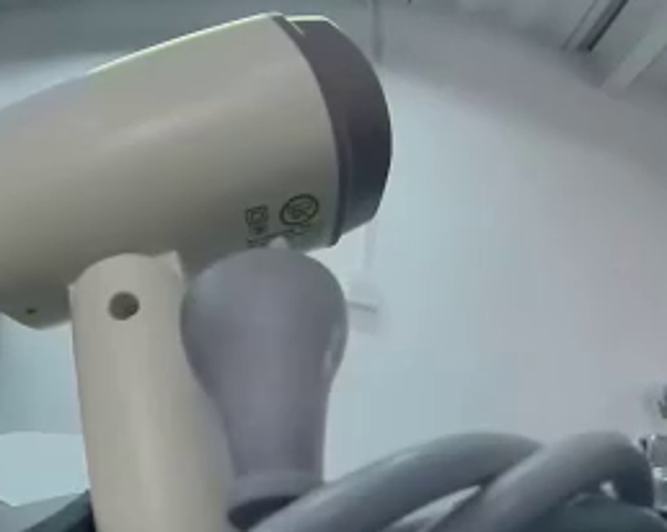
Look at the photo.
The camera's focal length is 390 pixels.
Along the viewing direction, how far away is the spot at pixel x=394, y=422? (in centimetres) It's 108.8 cm away.
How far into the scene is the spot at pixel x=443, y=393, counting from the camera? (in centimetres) About 113.4 cm.
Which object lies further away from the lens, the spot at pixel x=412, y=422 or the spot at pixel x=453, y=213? I'd go with the spot at pixel x=453, y=213.
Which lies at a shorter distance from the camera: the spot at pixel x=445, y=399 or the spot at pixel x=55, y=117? It's the spot at pixel x=55, y=117.
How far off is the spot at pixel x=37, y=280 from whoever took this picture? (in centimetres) Its depth is about 7.8 cm.
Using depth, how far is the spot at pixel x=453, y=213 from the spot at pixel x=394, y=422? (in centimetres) Looks like 65.4 cm.
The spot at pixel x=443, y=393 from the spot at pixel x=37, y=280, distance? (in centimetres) That's roughly 118.0 cm.
